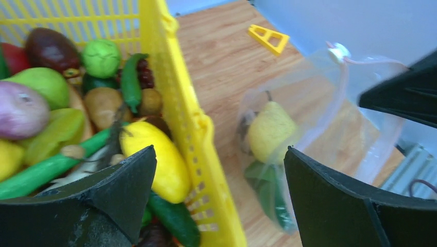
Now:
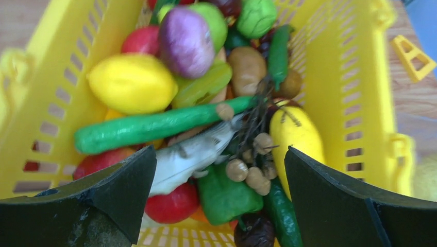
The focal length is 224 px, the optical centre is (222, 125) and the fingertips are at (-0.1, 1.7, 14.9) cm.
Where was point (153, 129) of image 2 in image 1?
[2, 195]
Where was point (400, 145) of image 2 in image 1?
[197, 118]
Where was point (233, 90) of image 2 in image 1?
[96, 127]
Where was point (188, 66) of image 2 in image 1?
[10, 129]
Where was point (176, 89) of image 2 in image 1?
[19, 151]
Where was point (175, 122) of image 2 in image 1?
[27, 180]
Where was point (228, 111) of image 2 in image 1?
[74, 151]
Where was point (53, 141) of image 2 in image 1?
out of view
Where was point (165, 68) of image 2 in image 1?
out of view
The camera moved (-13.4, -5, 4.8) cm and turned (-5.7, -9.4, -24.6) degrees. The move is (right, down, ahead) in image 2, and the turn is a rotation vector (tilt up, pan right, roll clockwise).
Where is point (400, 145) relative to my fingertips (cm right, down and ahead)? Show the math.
Match in image 1: (197, 118)
Lens distortion: small
With the camera's turn undone = (197, 118) rotated by (5.7, 9.4, 24.6) degrees = (243, 94)
Disparity in x = 243 - 400 = -157 px
Pixels from centre = 243 - 222 = 21 px
Depth = (focal length * move right - pixels from centre * move ahead) / disparity = (224 * (-13.4) - 21 * 4.8) / (-157) = (-3001.6 - 100.8) / (-157) = -3102.4 / (-157) = 19.8 cm
Right of the camera: about 16.0 cm
Down from the camera: about 1.8 cm
Offset = (right, down, depth) - fingertips = (16.0, 1.8, 19.8) - (-0.1, 1.7, 14.9) = (16.1, 0.1, 4.9) cm
Is that point where the fingertips would close? no
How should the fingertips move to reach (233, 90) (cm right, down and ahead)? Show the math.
Match in image 1: (96, 127)
Lens distortion: small
With the camera's turn undone = (96, 127) rotated by (5.7, 9.4, 24.6) degrees = (153, 64)
Disparity in x = 153 - 233 = -80 px
Pixels from centre = 153 - 222 = -69 px
Depth = (focal length * move right - pixels from centre * move ahead) / disparity = (224 * (-13.4) - (-69) * 4.8) / (-80) = (-3001.6 - (-331.2)) / (-80) = -2670.4 / (-80) = 33.4 cm
Right of the camera = (x - centre x) * depth / focal length = (233 - 222) * 33.4 / 224 = 1.6 cm
Down from the camera = (y - centre y) * depth / focal length = (90 - 125) * 33.4 / 224 = -5.2 cm
Offset = (right, down, depth) - fingertips = (1.6, -5.2, 33.4) - (-0.1, 1.7, 14.9) = (1.7, -6.9, 18.5) cm
Is that point where the fingertips would close? no
